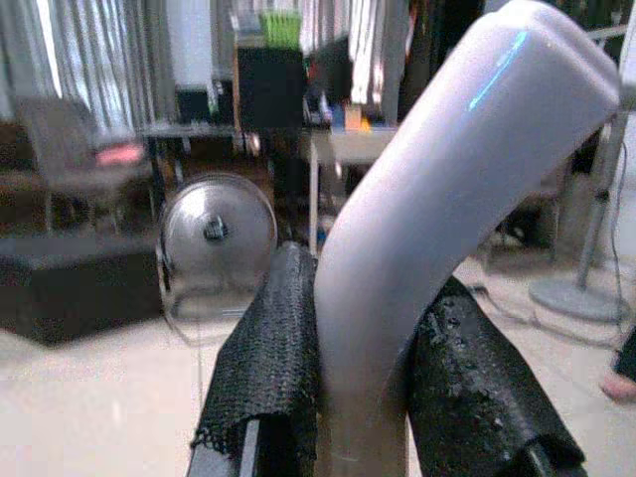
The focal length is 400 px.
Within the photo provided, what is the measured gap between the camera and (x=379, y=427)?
0.250 ft

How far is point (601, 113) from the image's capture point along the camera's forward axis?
0.202 feet

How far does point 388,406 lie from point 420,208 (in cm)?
3.8

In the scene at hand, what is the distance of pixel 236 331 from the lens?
2.66 inches

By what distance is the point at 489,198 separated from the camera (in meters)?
0.063

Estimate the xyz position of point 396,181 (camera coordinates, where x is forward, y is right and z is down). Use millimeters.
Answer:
(65, 12, -9)

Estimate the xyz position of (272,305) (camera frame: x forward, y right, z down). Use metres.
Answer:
(0.068, -0.008, 0.012)

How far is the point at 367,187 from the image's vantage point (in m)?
0.069

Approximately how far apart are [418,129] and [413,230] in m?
0.016

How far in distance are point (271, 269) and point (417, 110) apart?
0.041 metres

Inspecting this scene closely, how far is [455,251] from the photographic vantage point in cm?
6.5

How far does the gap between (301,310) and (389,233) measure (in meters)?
0.020

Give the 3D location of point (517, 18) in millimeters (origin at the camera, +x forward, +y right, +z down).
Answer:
(60, 30, -33)

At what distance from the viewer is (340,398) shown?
0.073m

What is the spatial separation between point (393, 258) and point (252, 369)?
1.06 inches

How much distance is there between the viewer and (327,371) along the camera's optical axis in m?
0.071

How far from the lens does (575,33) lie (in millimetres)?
62
